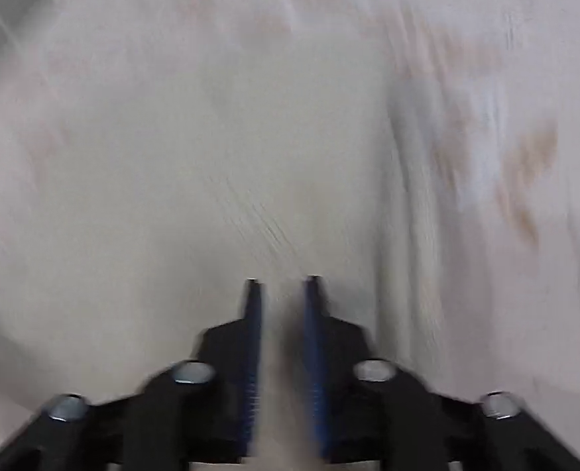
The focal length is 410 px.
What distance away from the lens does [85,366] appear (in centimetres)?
19.4

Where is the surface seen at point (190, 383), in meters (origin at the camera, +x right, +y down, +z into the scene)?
(-0.020, 0.030, 0.078)

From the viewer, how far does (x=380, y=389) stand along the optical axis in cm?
7.6

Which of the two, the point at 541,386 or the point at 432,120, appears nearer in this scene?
the point at 541,386

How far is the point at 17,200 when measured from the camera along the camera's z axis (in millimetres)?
298

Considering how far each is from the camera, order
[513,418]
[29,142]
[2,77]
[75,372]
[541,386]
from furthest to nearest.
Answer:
[2,77], [29,142], [75,372], [541,386], [513,418]

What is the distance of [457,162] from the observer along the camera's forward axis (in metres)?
0.183

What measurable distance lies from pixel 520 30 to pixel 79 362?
1.116 feet

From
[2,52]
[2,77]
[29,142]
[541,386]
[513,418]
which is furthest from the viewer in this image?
[2,52]

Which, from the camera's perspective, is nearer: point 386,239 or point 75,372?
point 386,239

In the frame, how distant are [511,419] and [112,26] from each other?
0.509 m

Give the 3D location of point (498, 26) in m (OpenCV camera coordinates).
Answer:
(0.143, -0.138, 0.228)

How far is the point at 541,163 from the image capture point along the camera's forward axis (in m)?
0.178

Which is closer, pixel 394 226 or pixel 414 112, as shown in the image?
pixel 394 226

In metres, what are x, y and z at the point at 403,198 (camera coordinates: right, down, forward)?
(0.051, -0.016, 0.180)

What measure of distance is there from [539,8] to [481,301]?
22.4cm

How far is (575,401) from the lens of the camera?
0.418 feet

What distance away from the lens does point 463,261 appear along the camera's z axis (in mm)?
164

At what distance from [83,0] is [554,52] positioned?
0.622m

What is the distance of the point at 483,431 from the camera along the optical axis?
66mm

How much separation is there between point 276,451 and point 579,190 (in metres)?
0.183

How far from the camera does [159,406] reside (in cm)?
7.0

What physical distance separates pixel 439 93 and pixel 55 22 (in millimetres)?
584
